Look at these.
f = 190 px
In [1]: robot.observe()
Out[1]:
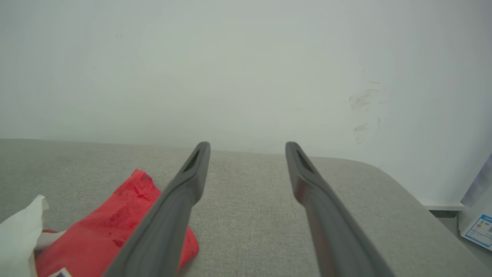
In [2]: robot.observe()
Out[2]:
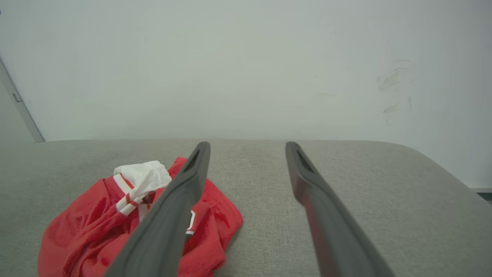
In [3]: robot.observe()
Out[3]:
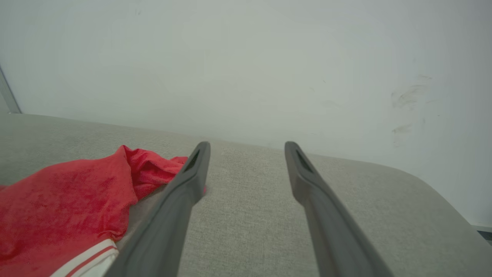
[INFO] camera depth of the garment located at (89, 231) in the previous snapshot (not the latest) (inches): 6.3
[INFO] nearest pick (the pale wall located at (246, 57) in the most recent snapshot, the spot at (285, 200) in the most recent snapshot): spot at (285, 200) in the most recent snapshot
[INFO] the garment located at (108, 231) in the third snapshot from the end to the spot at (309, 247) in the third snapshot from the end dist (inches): 9.2
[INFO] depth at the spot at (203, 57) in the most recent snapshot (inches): 20.1
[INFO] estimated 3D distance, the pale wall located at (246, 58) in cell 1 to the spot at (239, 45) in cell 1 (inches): 1.5
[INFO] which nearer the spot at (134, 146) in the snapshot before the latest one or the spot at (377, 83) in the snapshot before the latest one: spot at (134, 146) in the snapshot before the latest one
